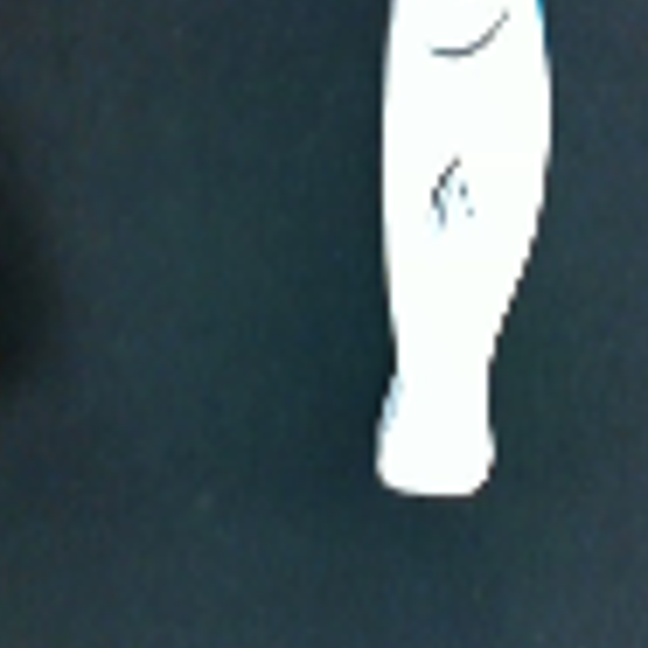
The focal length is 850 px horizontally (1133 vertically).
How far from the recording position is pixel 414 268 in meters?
0.17

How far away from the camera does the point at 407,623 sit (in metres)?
0.23

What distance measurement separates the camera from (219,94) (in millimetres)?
173

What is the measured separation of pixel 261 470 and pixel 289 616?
0.04 m

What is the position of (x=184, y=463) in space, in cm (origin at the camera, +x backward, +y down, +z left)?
(-20.9, 2.6, 3.4)

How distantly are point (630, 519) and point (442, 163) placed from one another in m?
0.10

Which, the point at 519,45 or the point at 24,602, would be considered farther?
the point at 24,602

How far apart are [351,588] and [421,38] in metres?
0.12

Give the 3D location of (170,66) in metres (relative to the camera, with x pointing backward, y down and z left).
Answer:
(-0.171, -0.039, 0.031)

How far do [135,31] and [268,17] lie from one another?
0.03 metres

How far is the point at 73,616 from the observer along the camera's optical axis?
0.23 meters

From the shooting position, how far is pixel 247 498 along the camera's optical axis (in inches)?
8.39

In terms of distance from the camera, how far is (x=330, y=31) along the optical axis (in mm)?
168

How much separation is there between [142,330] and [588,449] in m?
0.11

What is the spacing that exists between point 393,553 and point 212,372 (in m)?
0.06

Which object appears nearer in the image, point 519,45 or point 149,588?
point 519,45

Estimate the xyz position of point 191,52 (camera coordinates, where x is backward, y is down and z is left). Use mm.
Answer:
(-170, -40, 26)

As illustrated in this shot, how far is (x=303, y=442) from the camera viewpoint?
0.677ft

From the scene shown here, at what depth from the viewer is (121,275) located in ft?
0.62

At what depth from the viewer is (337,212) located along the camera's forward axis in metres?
0.18
